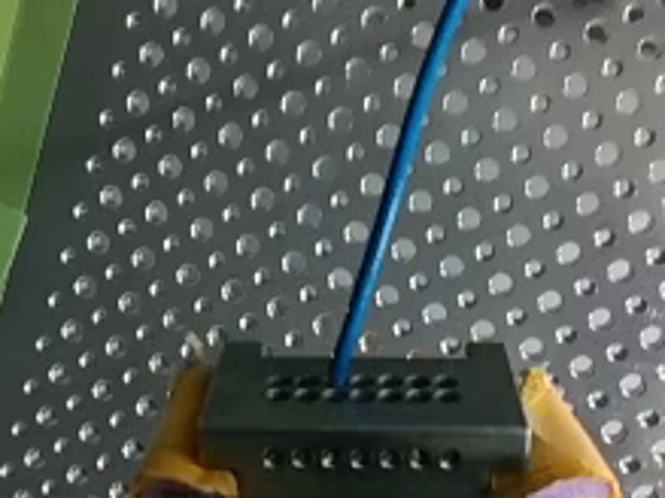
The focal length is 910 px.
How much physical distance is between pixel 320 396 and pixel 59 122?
0.932ft

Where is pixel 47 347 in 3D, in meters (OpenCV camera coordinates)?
(-0.121, 0.042, 0.389)

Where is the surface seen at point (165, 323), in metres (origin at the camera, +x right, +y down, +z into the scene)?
(-0.069, 0.031, 0.378)

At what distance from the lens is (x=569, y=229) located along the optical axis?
0.345 meters

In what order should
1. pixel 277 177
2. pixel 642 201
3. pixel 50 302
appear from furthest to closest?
pixel 50 302 > pixel 277 177 > pixel 642 201

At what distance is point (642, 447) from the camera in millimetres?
351

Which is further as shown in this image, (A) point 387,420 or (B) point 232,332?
(B) point 232,332

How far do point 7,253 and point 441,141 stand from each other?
0.611 feet

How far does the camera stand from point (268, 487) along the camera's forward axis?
120 mm

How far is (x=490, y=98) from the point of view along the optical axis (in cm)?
34.5

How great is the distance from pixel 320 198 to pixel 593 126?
0.353ft

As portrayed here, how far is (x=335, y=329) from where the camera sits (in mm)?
366

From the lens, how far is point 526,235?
35.1 cm

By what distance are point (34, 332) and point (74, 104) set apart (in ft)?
0.318

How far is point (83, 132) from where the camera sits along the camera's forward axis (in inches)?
14.70

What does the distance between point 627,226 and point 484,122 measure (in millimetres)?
66

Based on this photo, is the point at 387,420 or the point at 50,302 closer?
the point at 387,420

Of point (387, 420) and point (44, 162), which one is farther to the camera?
point (44, 162)

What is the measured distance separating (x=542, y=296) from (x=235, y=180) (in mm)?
129

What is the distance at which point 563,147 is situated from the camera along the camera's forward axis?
34.2cm

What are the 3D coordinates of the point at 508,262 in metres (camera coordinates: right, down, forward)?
(0.068, 0.005, 0.351)

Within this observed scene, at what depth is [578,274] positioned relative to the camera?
0.347 meters

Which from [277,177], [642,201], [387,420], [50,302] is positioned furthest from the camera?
[50,302]
